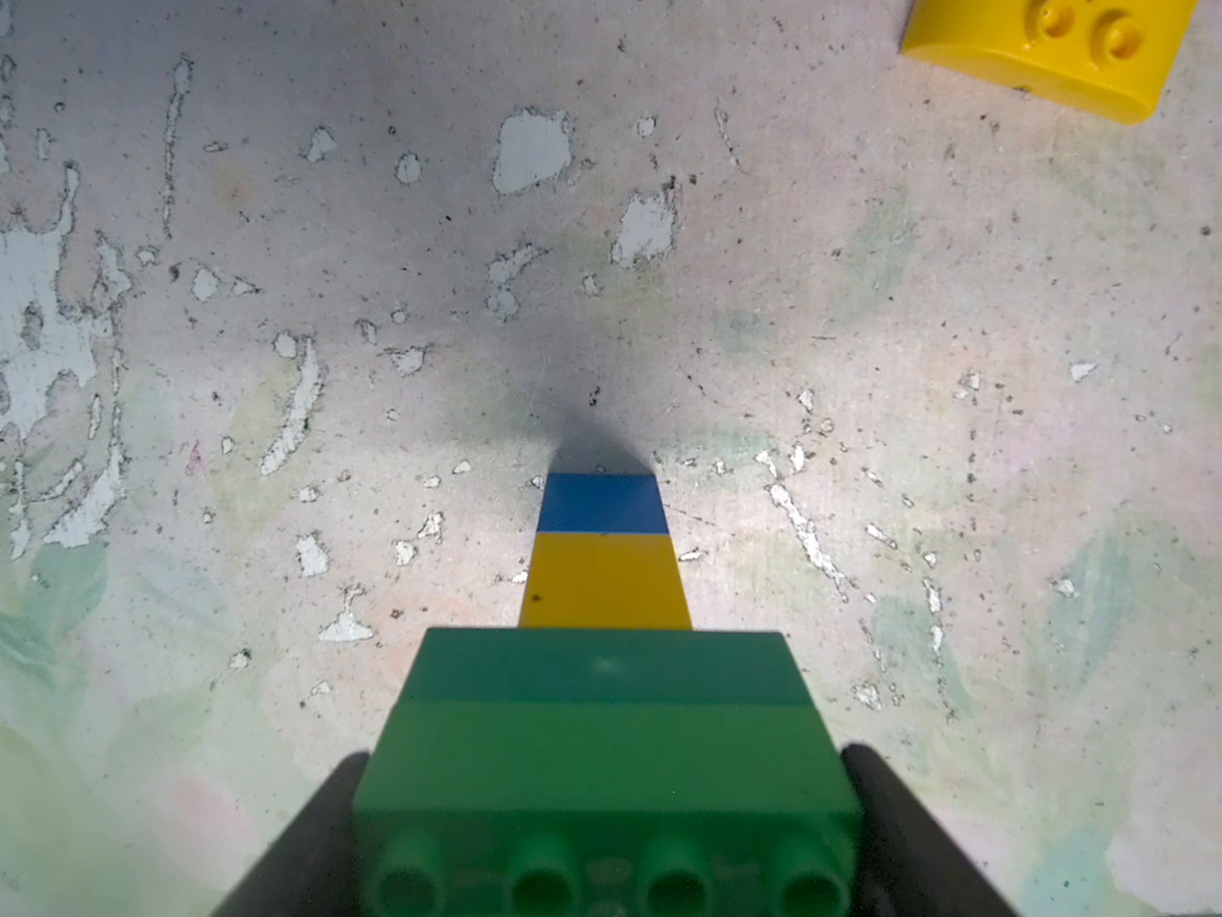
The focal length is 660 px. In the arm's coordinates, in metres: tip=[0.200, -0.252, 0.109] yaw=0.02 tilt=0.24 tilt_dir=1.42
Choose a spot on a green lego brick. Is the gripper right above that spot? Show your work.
Green lego brick: pixel (473, 663)
Where the gripper would land: (594, 494)
Offset right in the image ≈ -0.017 m
Offset up in the image ≈ 0.018 m (as if seen from straight overhead; perspective puts the point's pixel below the landing spot)
Image right, in the arm's axes = (cos(yaw), sin(yaw)) = (cos(0.02), sin(0.02)) = (1.000, 0.020)
Image up, in the arm's axes = (-sin(yaw), cos(yaw)) = (-0.020, 1.000)
Move = offset right · image right + offset up · image up = -0.017 · (1.000, 0.020) + 0.018 · (-0.020, 1.000) = (-0.017, 0.018) m
Goal = tip + move = (0.200, -0.252) + (-0.017, 0.018) = (0.183, -0.234) m
Distance to move = √((-0.017)² + 0.018²) = 0.025 m
Lined up (within 0.02 m)? 0.025 ≥ 0.02, so no
